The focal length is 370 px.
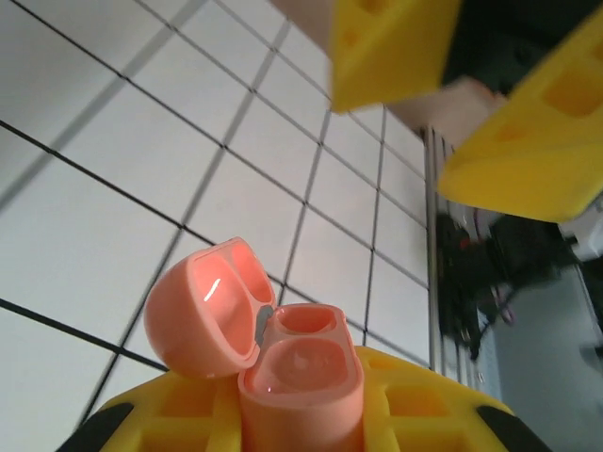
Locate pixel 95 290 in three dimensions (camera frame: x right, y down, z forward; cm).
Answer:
(-12.8, 3.9, 23.2)

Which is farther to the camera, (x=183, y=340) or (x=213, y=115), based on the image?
(x=213, y=115)

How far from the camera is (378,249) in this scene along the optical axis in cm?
43.2

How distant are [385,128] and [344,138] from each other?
121 mm

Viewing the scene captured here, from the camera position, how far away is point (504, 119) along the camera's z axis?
0.082 meters

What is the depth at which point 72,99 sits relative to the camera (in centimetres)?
27.6

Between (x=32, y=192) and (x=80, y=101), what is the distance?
0.087 meters

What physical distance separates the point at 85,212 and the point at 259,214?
0.143 metres

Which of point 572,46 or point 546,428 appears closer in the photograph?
point 572,46

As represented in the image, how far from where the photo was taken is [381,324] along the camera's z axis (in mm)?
382

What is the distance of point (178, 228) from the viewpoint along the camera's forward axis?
286 mm

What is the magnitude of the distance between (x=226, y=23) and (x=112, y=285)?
0.343 m

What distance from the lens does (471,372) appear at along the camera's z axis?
1.454ft

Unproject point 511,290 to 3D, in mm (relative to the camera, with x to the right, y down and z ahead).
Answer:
(260, 77, 454)

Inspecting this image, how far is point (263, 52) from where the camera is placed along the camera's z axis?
1.498 feet

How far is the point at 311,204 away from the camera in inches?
15.47

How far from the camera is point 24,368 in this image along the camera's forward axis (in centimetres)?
19.6

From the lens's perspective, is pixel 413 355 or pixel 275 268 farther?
pixel 413 355

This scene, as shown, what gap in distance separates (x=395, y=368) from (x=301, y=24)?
1.912 feet

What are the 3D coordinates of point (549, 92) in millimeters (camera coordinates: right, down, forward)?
(55, -30, 81)

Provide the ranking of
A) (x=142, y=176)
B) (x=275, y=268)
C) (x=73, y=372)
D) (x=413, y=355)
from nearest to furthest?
(x=73, y=372) → (x=142, y=176) → (x=275, y=268) → (x=413, y=355)

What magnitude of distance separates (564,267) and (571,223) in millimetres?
51

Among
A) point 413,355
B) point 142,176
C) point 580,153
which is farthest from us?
point 413,355
